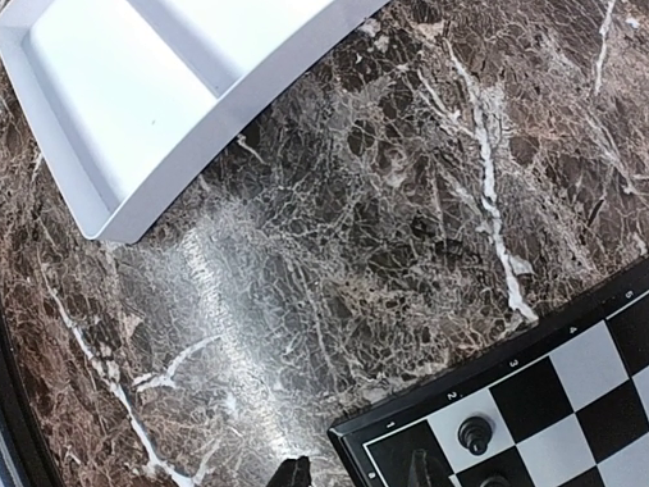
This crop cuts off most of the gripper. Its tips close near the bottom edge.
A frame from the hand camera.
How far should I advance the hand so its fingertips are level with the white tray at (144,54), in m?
It's 0.222 meters.
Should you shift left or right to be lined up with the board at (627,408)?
Right.
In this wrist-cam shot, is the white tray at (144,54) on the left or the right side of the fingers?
For the white tray at (144,54), it's left.
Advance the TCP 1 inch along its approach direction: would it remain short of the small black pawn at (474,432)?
Yes.
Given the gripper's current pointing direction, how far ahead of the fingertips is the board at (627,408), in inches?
2.5 inches or so.
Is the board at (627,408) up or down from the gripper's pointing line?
For pointing at the board at (627,408), the required vertical shift in the gripper's own frame is down.
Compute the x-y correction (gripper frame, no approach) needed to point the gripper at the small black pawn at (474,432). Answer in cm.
Move the gripper 5.1 centimeters right and 6.1 centimeters down.
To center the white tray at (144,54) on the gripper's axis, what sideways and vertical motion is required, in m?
The in-plane displacement from the gripper axis to the white tray at (144,54) amounts to 0.146 meters left and 0.101 meters up.
